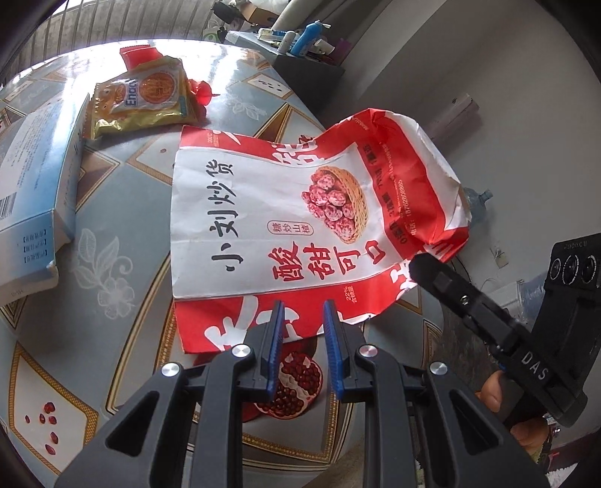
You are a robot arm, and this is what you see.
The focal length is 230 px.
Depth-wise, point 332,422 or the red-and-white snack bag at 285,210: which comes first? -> point 332,422
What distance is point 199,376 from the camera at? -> around 6.8cm
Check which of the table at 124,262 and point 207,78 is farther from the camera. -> point 207,78
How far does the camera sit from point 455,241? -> around 12.3cm
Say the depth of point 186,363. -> around 9.8cm
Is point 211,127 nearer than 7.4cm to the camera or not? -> no
